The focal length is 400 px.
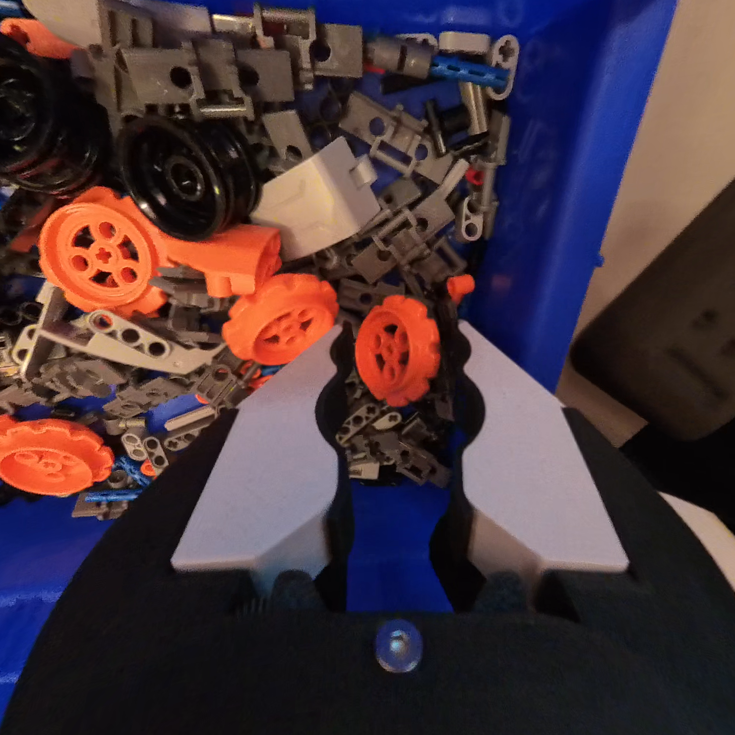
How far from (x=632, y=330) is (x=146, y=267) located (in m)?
0.19

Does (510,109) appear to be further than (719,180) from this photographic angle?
No

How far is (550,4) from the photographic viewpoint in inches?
3.64

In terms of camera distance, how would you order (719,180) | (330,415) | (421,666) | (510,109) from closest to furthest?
(421,666) < (330,415) < (510,109) < (719,180)

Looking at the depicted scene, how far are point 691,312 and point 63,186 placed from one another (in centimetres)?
22.1

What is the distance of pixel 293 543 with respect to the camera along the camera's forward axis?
2.62 inches

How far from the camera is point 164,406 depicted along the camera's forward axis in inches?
7.20

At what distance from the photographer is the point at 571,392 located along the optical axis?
0.20 metres

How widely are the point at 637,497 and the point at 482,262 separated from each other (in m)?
0.10

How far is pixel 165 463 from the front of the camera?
186 mm

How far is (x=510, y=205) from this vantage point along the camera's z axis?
127 millimetres

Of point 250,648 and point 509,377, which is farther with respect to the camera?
point 509,377

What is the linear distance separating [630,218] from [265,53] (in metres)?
0.14

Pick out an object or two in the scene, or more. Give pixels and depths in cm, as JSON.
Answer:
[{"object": "orange wheel", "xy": [396, 349], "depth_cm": 13.5}, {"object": "blue bin", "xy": [534, 211], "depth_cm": 11.4}]

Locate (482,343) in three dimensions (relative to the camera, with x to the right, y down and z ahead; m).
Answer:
(0.034, -0.007, 0.114)

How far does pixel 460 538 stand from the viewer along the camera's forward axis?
2.81 inches

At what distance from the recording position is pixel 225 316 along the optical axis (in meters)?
0.15

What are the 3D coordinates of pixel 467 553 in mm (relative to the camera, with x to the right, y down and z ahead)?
(19, 34, 72)
